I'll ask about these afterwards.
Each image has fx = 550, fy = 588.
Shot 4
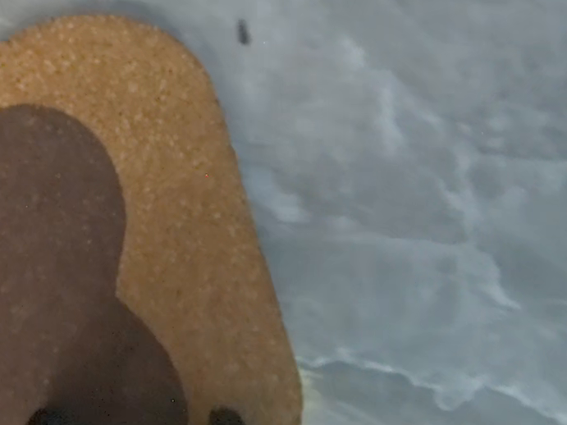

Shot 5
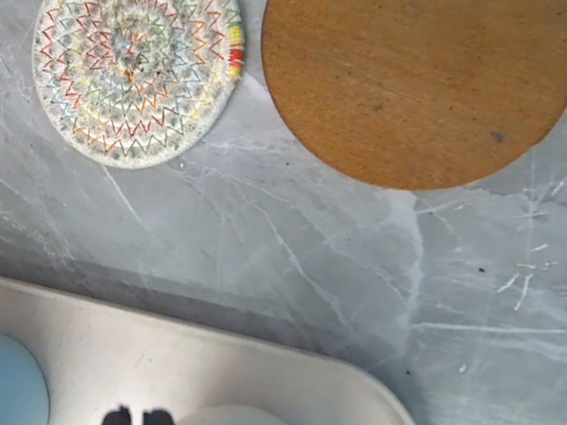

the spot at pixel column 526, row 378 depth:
233 mm.
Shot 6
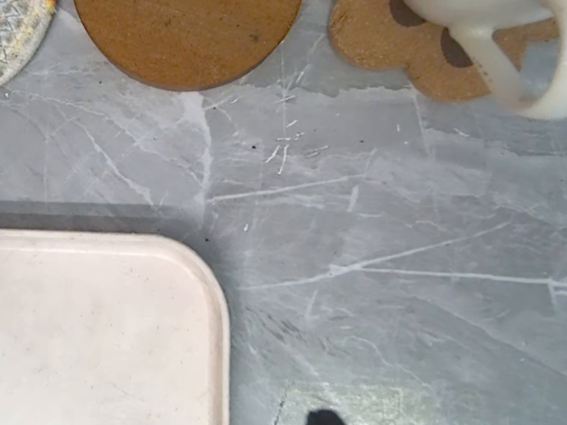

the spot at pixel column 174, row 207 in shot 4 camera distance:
98 mm.
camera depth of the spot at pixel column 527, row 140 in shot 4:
119 mm.
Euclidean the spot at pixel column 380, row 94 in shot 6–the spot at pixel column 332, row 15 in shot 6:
40 mm.
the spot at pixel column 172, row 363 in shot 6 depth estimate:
250 mm.
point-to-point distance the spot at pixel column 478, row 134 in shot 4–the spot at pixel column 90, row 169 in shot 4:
73 mm.
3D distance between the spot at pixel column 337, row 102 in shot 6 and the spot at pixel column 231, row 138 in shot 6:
50 mm.
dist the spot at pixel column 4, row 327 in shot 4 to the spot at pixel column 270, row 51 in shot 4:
67 mm.
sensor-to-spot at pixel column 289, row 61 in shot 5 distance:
224 mm.
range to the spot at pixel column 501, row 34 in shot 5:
215 mm.
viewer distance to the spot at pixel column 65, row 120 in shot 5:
242 mm.
